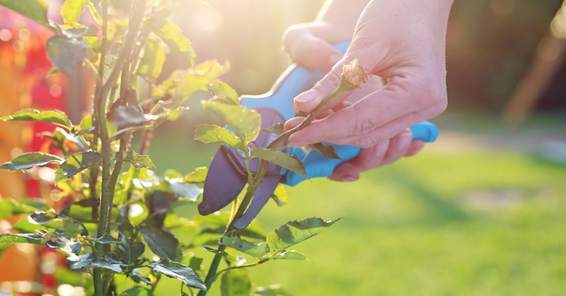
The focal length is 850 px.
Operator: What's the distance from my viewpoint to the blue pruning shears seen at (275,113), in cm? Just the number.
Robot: 61.7
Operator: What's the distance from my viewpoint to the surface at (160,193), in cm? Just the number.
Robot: 56.1
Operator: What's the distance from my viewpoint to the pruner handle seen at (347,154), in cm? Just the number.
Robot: 65.3
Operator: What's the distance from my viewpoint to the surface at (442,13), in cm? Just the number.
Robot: 56.7
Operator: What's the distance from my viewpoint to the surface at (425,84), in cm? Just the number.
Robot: 53.8
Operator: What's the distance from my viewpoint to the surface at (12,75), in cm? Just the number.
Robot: 88.4
